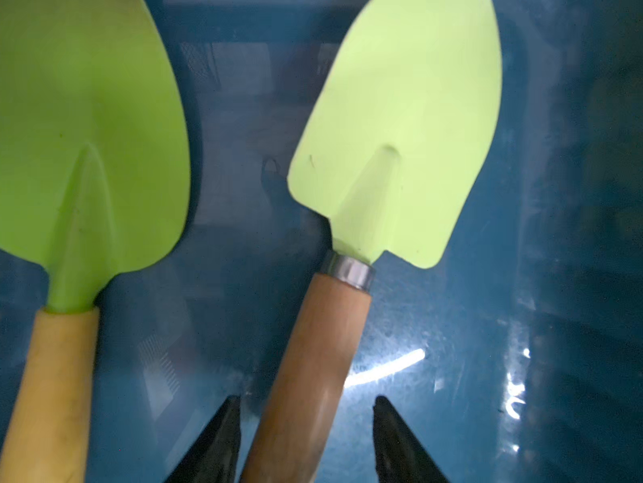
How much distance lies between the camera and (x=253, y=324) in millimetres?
113

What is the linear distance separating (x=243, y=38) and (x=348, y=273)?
8.1 centimetres

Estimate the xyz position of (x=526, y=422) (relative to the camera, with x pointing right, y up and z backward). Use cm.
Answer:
(9.9, -8.2, -13.7)

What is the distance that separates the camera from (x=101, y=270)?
9.3 centimetres

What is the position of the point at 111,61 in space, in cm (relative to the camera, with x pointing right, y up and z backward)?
(-6.3, 5.0, -7.6)

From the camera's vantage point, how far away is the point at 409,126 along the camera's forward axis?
0.301 ft

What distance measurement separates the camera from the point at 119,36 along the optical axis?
7.4cm

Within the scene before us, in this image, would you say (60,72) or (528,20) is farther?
(528,20)

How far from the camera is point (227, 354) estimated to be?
114 mm

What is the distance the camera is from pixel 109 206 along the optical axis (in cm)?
8.9

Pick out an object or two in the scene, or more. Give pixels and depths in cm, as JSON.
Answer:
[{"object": "brown wooden handle", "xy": [313, 354], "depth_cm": 8.7}, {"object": "pale green blade", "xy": [396, 126], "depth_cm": 9.1}]

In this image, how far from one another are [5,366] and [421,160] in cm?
17.0

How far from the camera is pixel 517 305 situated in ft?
0.41

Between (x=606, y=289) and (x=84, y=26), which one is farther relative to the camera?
(x=606, y=289)

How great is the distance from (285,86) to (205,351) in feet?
0.34

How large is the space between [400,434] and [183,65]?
4.87 inches

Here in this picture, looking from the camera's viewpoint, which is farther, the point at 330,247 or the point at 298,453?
the point at 330,247

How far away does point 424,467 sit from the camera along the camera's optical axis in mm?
64
